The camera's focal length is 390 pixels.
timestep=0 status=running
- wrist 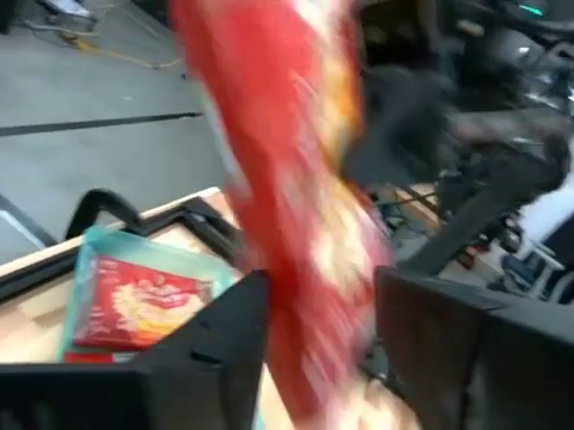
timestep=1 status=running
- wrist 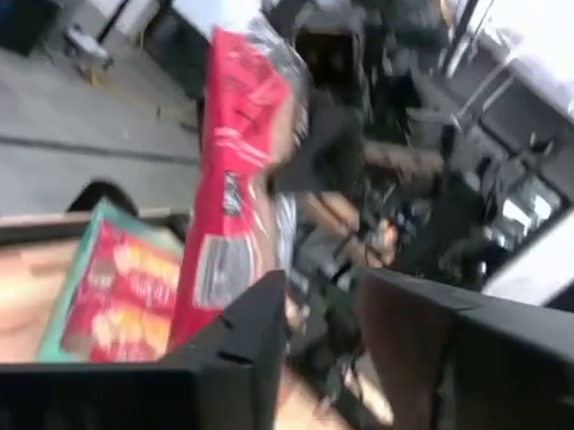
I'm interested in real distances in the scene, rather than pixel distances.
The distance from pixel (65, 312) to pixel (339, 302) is 0.44 meters.
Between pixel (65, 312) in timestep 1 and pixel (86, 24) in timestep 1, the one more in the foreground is pixel (65, 312) in timestep 1.
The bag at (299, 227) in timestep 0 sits 0.12 meters from the camera.
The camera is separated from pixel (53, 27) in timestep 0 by 3.26 meters.
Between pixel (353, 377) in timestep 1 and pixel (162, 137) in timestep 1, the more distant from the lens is pixel (162, 137) in timestep 1.
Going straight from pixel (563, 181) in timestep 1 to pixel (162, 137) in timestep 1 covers 4.54 meters.
